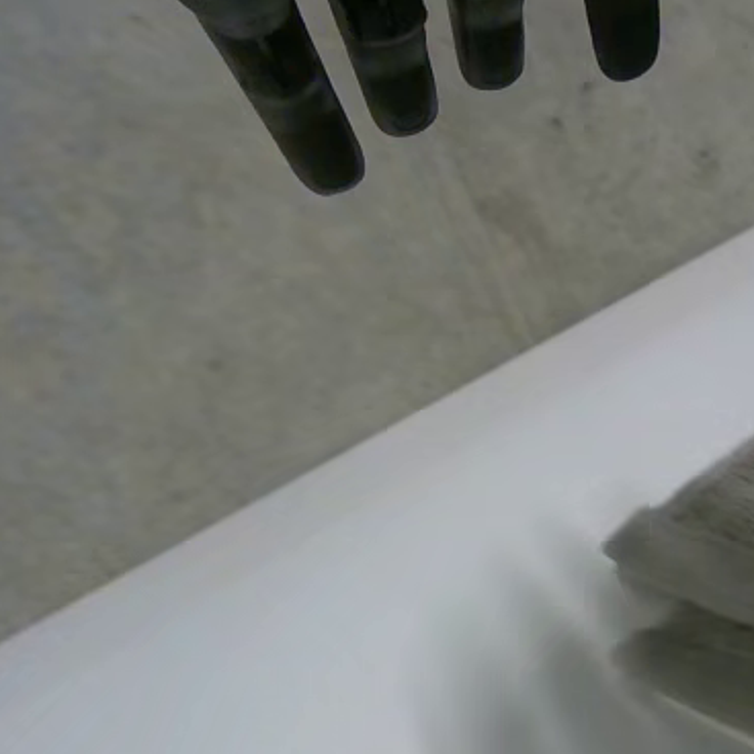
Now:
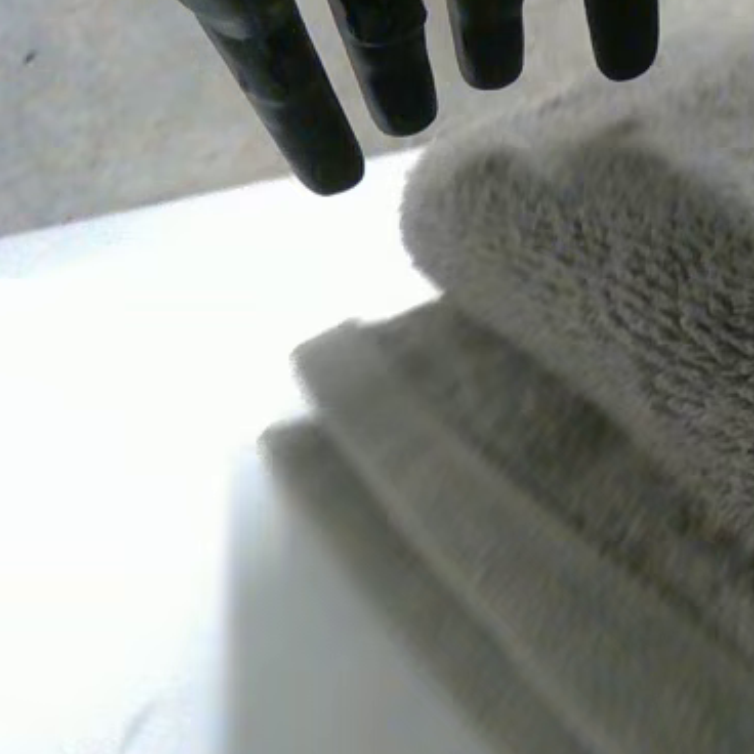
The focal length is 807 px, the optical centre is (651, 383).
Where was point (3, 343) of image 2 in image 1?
[256, 624]
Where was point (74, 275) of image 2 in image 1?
[289, 544]
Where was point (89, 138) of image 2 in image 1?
[268, 418]
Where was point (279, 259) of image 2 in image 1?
[463, 484]
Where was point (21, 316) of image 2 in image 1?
[261, 595]
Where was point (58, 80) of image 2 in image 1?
[238, 377]
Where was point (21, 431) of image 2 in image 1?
[303, 705]
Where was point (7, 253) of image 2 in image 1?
[224, 538]
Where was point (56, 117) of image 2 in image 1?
[241, 408]
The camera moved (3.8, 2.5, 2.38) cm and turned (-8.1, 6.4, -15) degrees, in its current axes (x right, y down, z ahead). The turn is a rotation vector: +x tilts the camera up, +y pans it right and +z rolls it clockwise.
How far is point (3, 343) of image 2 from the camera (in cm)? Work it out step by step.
Same point in image 1: (256, 624)
Lens distortion: too large to triangulate
Estimated depth ~ 38.6 cm
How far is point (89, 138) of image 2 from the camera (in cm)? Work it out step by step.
Same point in image 1: (268, 418)
Lens distortion: too large to triangulate
Estimated depth ~ 51.6 cm
